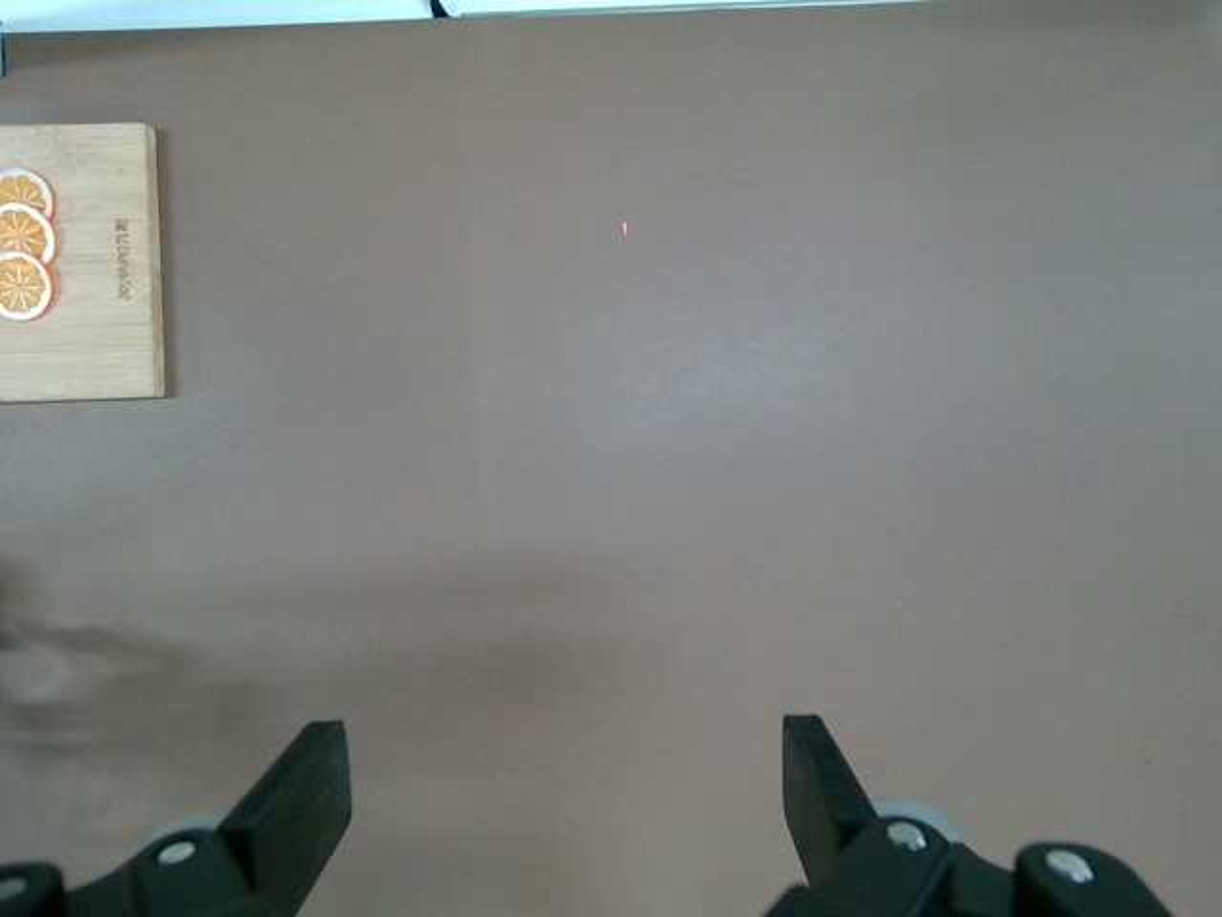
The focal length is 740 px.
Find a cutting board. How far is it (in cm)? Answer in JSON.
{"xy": [79, 182], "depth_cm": 64.4}
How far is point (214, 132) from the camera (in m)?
0.659
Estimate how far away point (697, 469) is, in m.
0.665
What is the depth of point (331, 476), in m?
0.667
